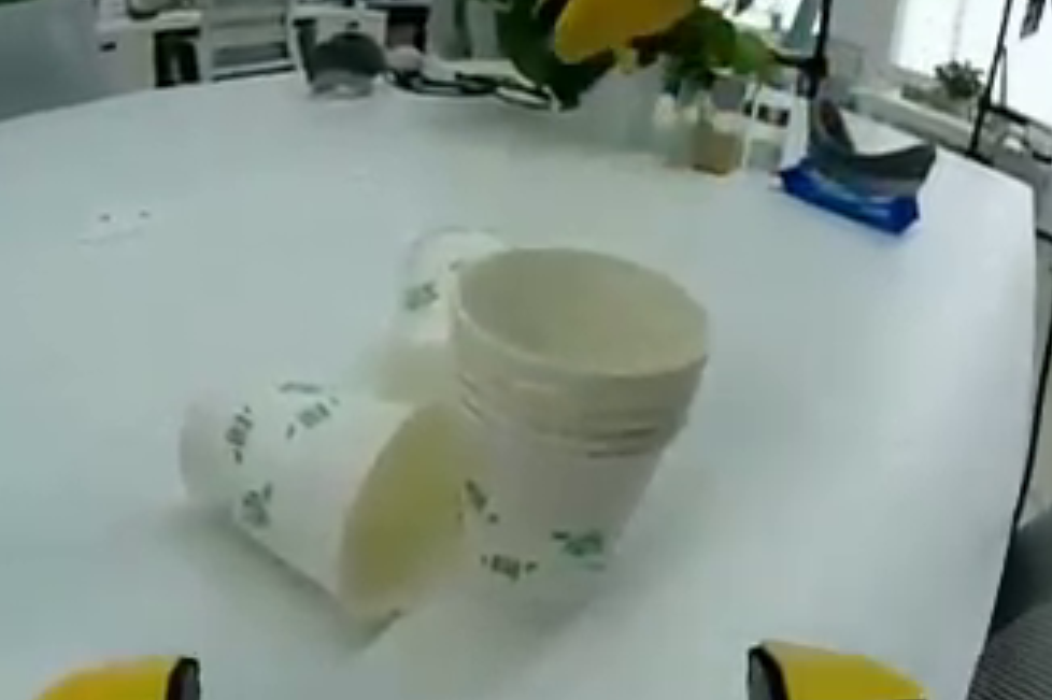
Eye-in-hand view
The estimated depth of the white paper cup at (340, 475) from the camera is 19.3 cm.
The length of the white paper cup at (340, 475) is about 8.9 cm.
